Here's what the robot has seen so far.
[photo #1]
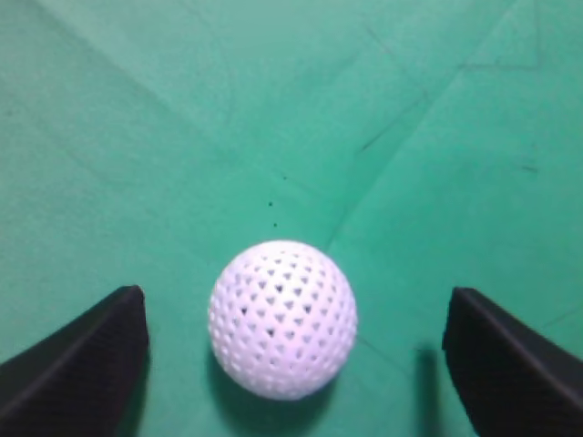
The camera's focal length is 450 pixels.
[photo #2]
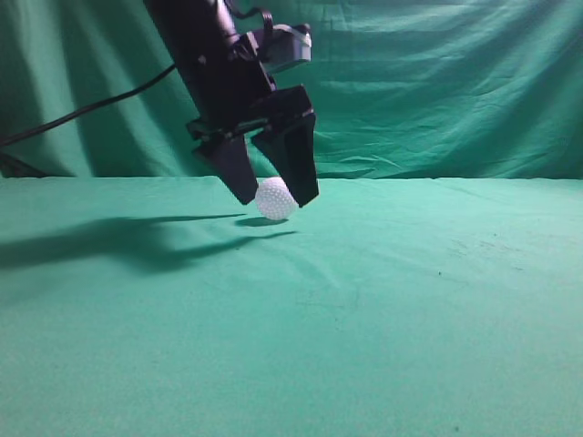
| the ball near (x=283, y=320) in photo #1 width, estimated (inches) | 1.5 |
